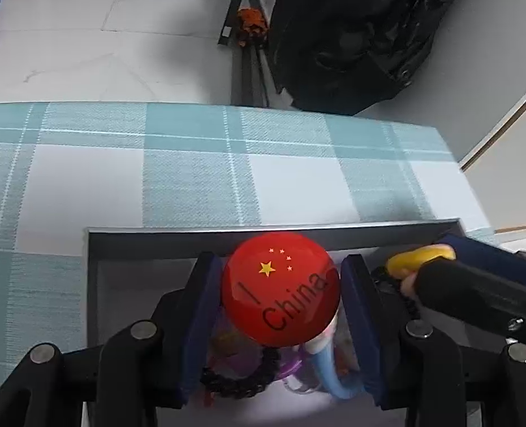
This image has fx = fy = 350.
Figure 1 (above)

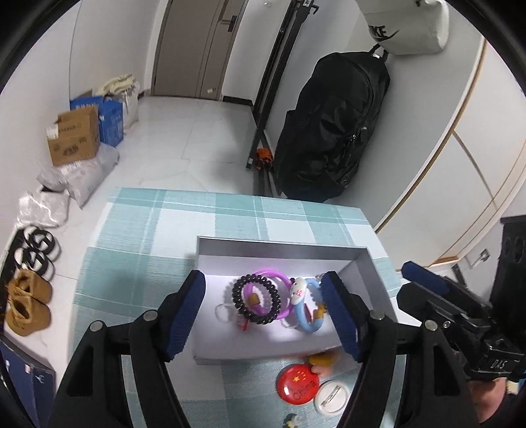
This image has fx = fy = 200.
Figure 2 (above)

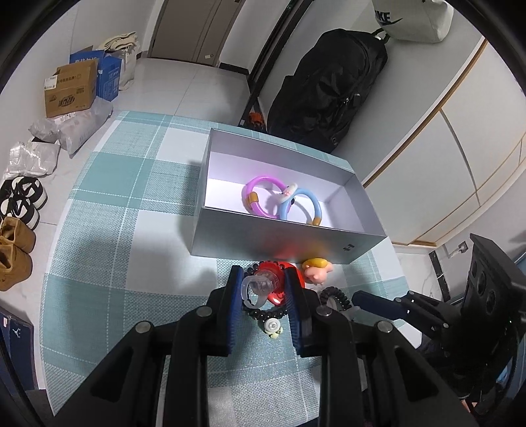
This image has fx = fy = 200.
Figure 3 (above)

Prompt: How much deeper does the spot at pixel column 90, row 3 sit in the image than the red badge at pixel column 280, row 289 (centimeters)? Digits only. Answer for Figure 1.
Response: 82.5

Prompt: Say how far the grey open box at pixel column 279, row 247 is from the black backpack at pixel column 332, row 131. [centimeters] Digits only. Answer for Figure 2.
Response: 33.8

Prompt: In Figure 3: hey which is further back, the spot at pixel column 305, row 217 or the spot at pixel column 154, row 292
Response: spot at pixel column 305, row 217

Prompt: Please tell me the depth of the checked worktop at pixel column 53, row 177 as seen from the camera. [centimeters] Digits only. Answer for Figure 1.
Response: 17.8

